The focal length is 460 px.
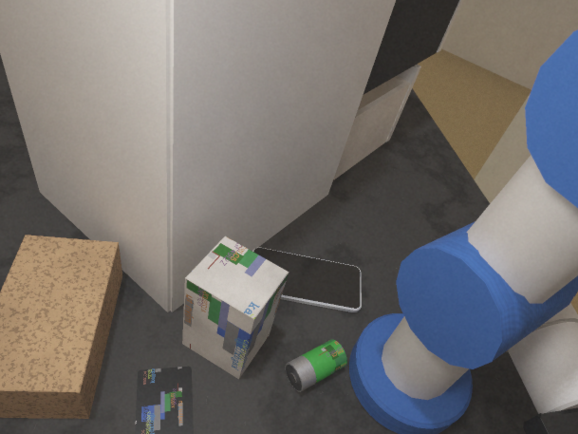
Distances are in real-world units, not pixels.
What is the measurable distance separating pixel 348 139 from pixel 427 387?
0.367 m

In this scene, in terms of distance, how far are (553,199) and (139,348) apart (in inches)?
16.42

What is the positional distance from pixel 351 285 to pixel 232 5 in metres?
0.381

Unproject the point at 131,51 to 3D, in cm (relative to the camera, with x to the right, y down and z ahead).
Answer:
(-11.0, -11.5, 32.9)

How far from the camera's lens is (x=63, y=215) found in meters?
0.599

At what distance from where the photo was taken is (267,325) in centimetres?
48.5

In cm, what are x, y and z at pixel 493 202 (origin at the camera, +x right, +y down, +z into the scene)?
(15.4, -1.1, 34.4)

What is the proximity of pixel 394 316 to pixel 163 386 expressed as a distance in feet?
0.881

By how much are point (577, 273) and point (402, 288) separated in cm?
13.4

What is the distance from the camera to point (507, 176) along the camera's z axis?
1.629m

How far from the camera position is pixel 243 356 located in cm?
45.6

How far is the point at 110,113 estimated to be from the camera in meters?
0.392

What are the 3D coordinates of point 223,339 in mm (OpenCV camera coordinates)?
(-64, 121, 454)

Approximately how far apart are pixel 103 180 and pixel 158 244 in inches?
3.31

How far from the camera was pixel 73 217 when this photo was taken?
0.581 meters

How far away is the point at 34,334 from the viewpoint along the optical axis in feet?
1.384

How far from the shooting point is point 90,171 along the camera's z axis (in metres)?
0.477

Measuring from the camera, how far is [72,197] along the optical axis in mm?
547
